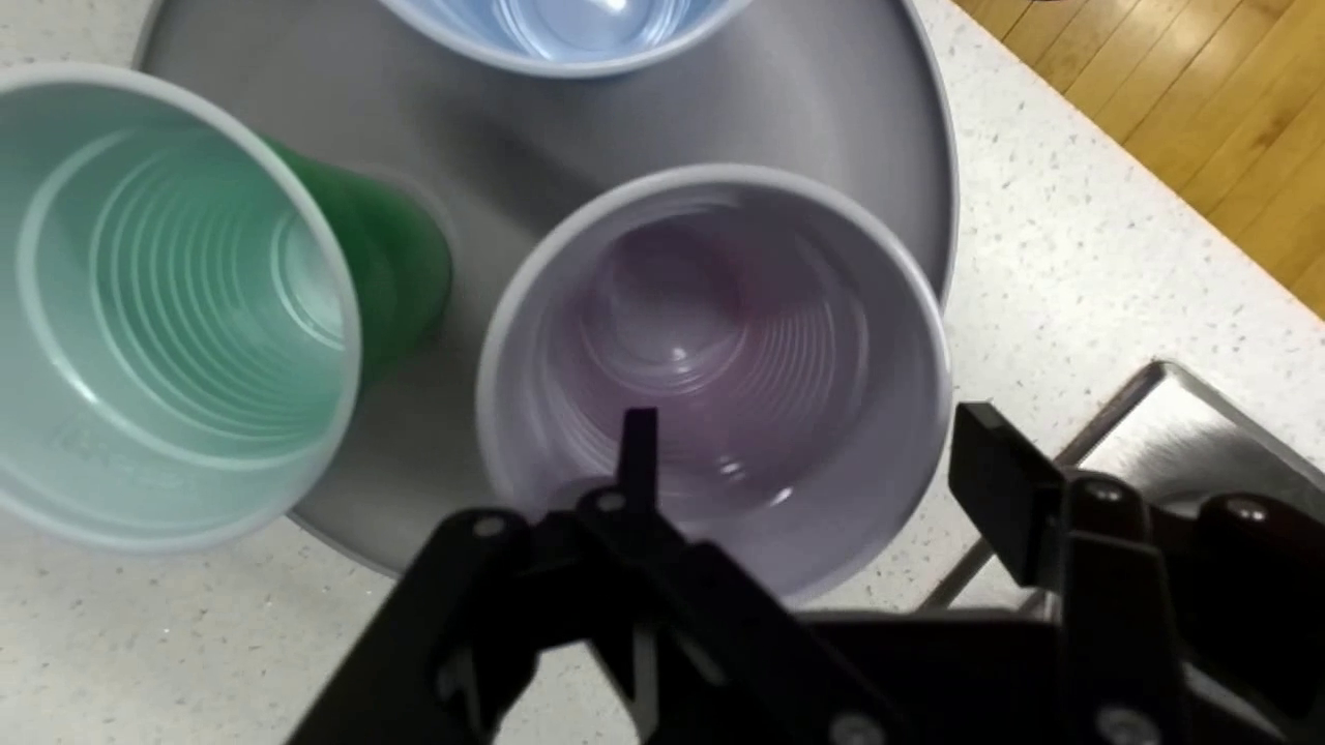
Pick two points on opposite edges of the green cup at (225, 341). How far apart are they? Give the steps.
Real span ≈ 8.2 cm
Edge pixels: (225, 114), (225, 538)
Apparent span = 538 − 114 = 424 px
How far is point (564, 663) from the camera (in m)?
0.294
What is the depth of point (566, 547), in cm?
11.4
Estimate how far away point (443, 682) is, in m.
0.086
